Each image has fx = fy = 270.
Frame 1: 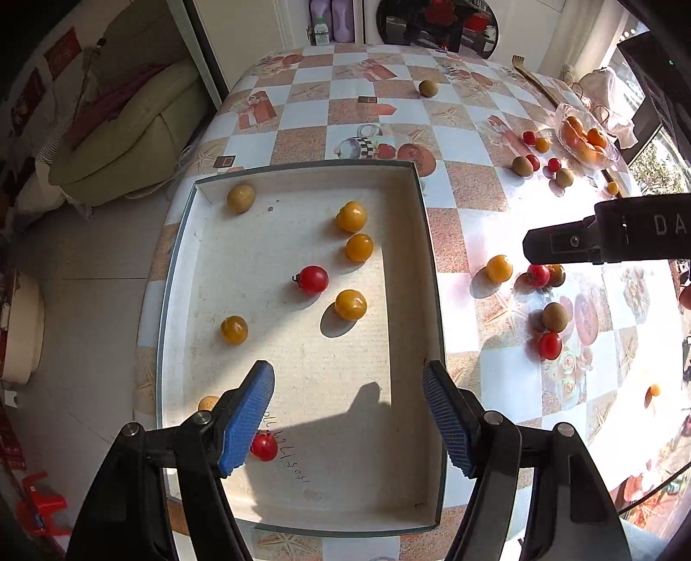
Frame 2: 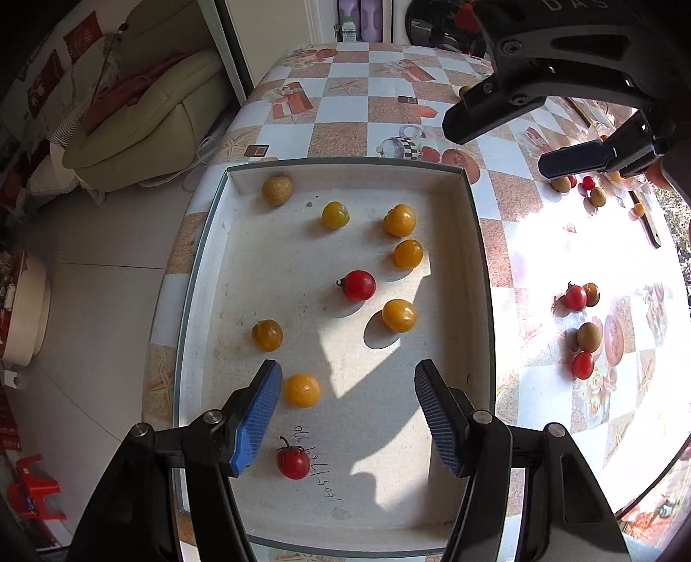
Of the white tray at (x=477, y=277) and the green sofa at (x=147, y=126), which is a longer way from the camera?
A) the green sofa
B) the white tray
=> A
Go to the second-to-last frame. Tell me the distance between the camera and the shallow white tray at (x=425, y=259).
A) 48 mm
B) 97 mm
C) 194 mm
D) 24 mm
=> C
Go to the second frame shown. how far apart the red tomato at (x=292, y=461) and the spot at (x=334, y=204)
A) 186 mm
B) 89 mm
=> A
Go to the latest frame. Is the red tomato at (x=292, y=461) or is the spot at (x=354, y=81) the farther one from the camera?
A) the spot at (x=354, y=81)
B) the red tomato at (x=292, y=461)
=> A
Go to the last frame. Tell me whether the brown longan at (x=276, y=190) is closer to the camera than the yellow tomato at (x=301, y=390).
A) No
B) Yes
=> A
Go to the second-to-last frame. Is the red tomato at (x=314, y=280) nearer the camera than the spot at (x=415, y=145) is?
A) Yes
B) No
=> A
